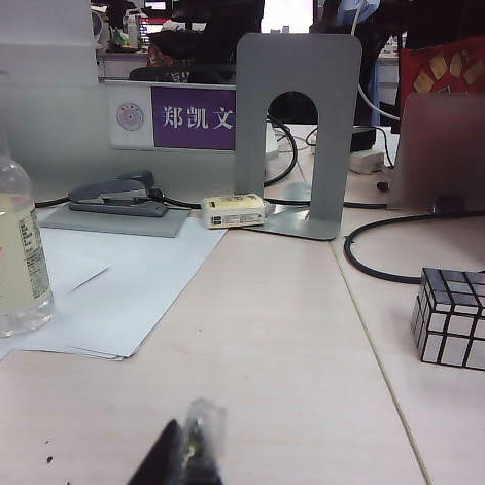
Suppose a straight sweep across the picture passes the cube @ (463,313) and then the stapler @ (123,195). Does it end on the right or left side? Left.
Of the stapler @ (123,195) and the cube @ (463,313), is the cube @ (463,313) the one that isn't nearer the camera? No.
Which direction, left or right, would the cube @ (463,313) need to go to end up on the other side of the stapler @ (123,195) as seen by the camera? Left.
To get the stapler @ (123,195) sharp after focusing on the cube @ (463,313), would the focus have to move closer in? No.
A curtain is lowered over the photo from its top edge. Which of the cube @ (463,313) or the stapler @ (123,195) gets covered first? The stapler.
